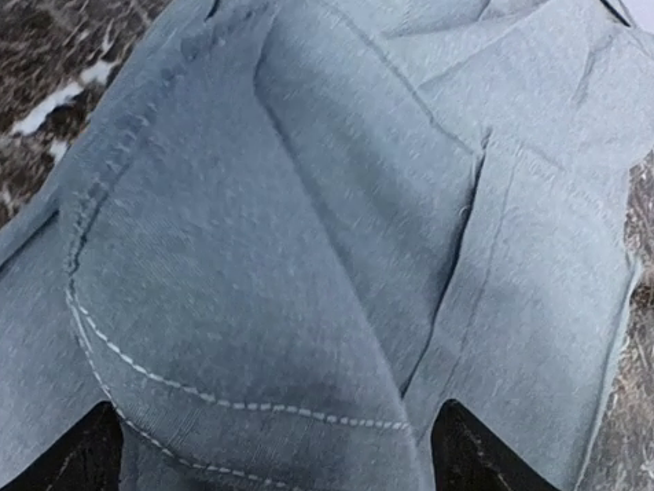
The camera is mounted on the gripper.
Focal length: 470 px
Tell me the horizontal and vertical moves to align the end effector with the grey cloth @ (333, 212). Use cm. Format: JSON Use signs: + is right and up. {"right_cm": 1.6, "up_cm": 2.1}
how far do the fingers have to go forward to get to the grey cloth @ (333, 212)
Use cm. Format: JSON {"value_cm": 6.1}
